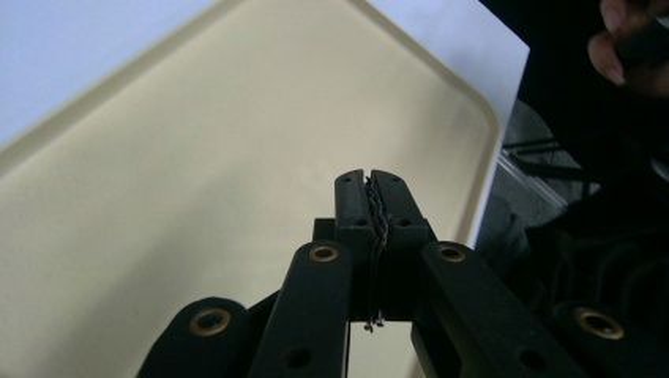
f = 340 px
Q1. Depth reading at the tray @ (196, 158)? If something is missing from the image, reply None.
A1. Its depth is about 0.215 meters.

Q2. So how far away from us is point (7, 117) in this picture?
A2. The camera is 0.183 meters from point (7, 117).

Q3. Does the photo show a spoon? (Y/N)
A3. N

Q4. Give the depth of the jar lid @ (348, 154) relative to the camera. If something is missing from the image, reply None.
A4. None

